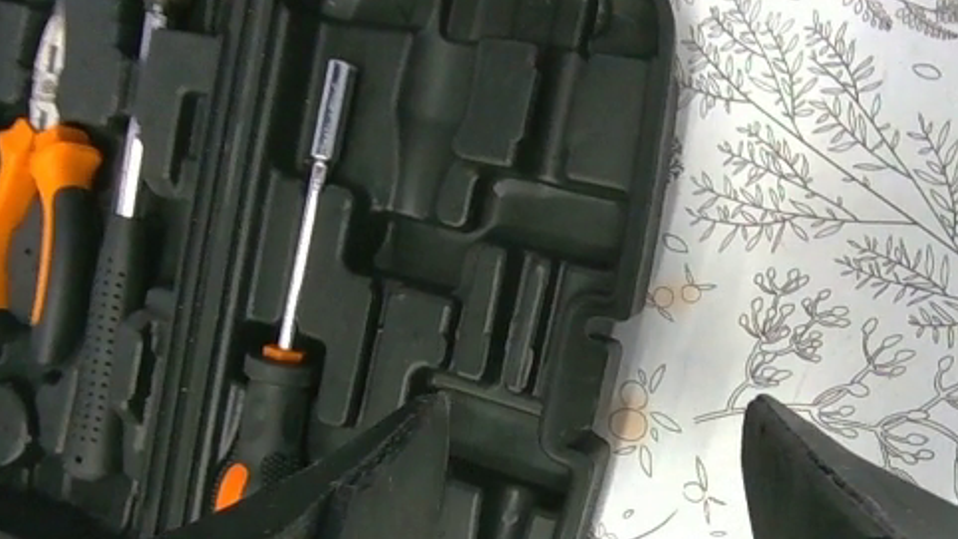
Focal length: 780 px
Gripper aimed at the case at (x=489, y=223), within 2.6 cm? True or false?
False

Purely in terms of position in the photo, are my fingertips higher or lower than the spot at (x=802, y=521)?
Higher

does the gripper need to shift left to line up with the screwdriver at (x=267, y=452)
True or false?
True

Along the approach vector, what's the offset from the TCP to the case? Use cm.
About 11.0 cm

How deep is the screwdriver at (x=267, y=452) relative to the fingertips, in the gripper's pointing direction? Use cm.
About 5.3 cm

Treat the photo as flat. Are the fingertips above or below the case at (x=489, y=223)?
Below

